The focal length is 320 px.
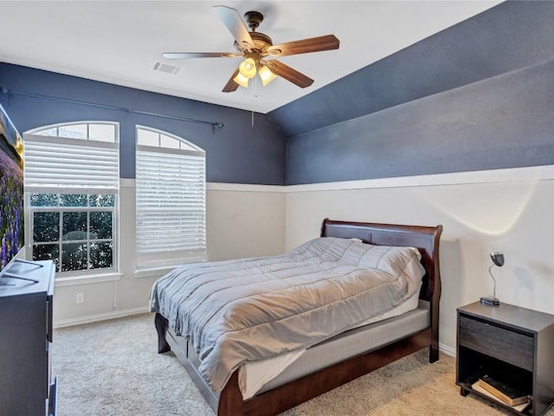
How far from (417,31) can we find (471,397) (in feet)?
9.46

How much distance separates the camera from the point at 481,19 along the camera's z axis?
2341mm

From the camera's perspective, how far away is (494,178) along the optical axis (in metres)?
2.65

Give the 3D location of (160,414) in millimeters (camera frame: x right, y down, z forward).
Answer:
(-773, 1372, 2131)

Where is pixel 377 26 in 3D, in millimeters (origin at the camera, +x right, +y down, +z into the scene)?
(810, -1458, 2507)

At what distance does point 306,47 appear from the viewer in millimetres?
2111

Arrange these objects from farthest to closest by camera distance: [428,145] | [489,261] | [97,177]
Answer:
[97,177], [428,145], [489,261]

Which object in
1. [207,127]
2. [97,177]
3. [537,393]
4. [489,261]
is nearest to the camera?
[537,393]

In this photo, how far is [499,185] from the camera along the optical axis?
2618 millimetres

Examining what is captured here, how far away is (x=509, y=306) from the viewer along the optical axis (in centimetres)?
244

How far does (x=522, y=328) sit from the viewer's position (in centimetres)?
202

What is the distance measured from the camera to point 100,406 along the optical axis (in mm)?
2230

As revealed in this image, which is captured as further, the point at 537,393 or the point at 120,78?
the point at 120,78

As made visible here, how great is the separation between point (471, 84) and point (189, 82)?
3.03m

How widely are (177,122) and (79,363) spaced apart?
296 centimetres

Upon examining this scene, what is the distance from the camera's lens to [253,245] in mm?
5008

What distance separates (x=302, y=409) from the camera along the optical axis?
215 centimetres

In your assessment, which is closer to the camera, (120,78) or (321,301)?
(321,301)

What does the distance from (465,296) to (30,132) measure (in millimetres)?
4735

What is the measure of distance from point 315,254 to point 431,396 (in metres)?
1.72

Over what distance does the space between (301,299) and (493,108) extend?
2346mm

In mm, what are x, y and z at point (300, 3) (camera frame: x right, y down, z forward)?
(168, -1448, 2227)
